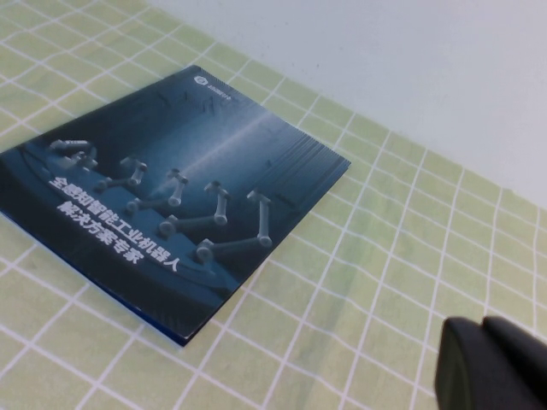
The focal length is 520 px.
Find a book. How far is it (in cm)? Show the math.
Pixel: (166, 191)
Opposite edges: (83, 116), (266, 257)
Size in pixels = sqrt((266 - 83)^2 + (257 - 116)^2) = 231 px
Actual size: about 20.9 cm
Depth = focal length * actual size / size in pixels = 520 * 20.9 / 231 = 47.0 cm
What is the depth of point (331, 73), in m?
0.63
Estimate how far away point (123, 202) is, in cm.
41.3
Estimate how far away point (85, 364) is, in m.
0.32
